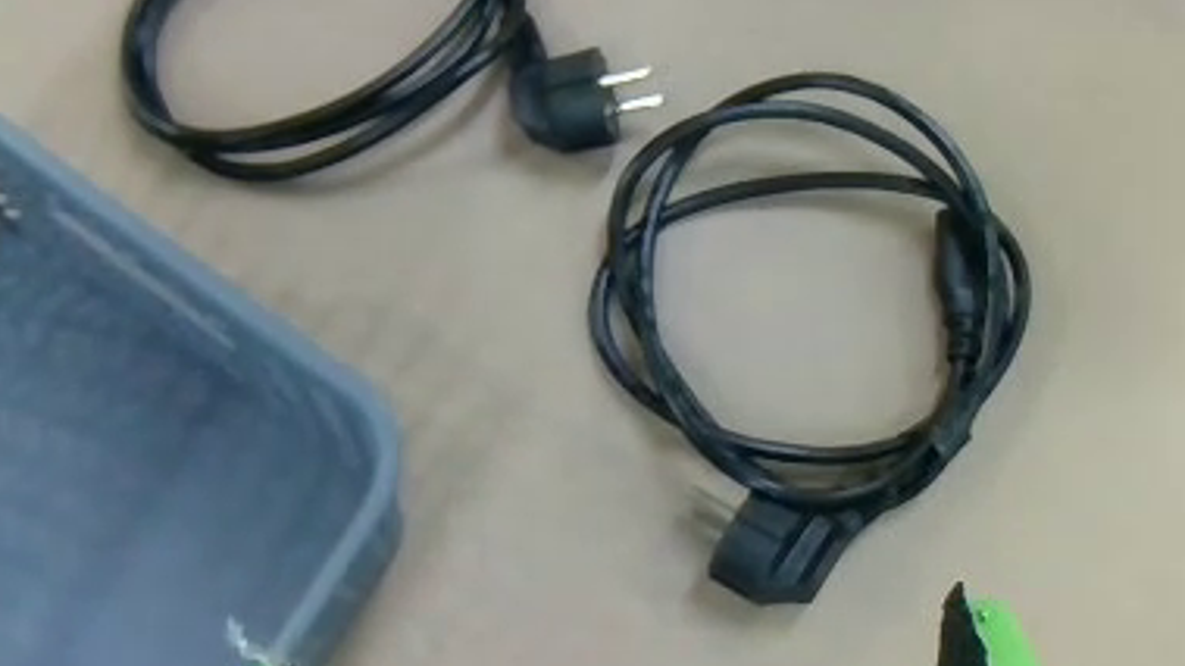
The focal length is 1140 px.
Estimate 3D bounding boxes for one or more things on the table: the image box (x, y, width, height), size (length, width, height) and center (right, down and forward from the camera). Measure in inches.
- black power cable: [588, 72, 444, 531], [7.2, 6.4, 1.3], [3.3, -0.5, 15.8] in

